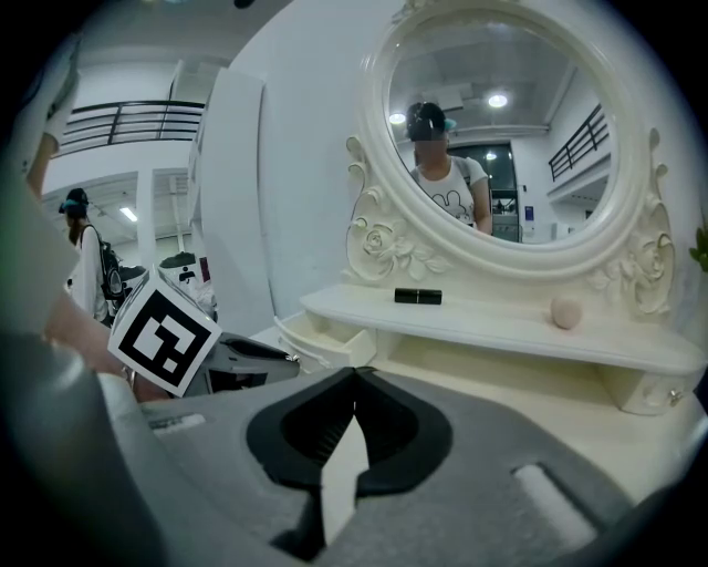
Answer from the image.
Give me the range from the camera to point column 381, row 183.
about 27.9 cm
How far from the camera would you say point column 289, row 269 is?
about 60.7 cm
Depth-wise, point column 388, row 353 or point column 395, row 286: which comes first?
point column 388, row 353
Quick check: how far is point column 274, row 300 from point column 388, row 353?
about 65.6 cm
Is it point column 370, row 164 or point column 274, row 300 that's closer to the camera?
point column 370, row 164
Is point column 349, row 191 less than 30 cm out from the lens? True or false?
false
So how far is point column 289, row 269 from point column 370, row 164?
about 46.3 cm
